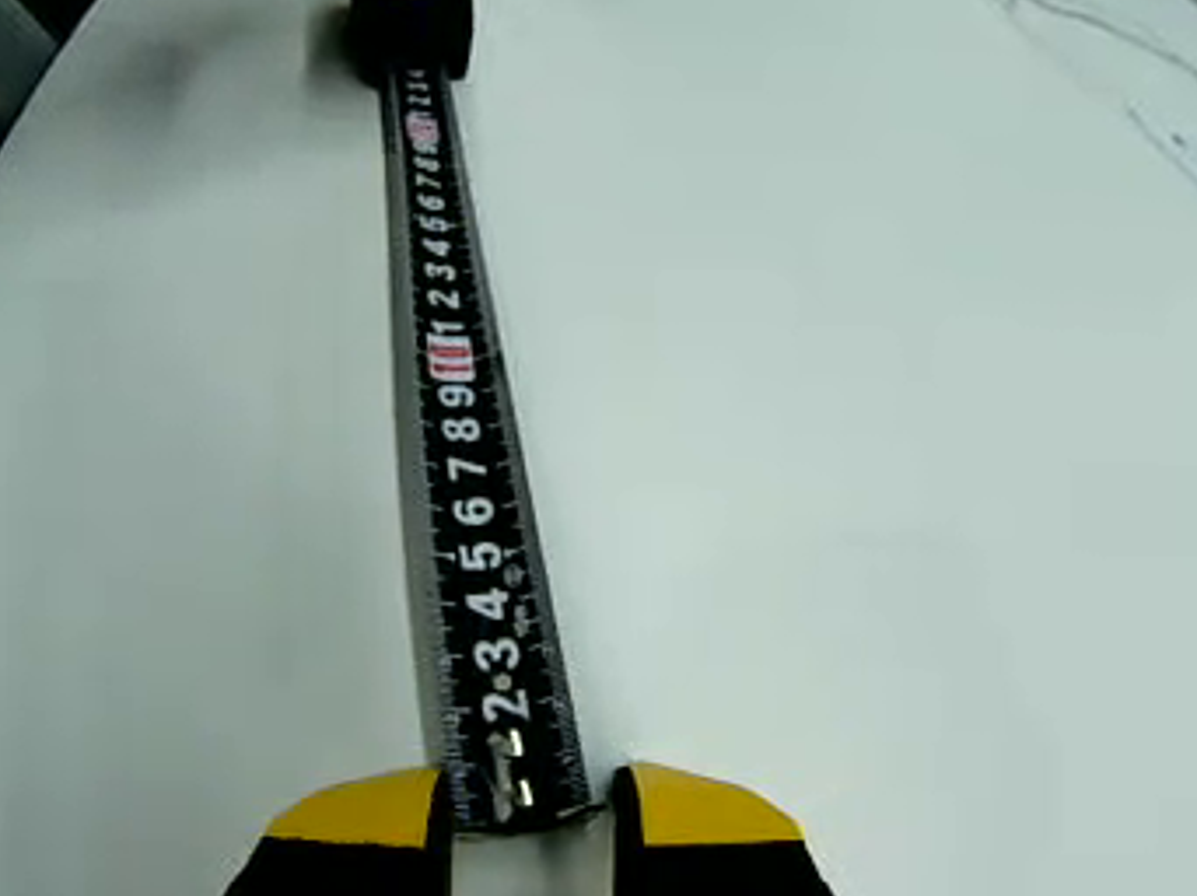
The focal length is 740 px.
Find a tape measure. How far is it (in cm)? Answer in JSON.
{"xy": [505, 719], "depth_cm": 12.1}
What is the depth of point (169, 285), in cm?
19.1
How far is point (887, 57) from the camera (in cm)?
26.2
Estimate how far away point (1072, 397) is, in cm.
16.9
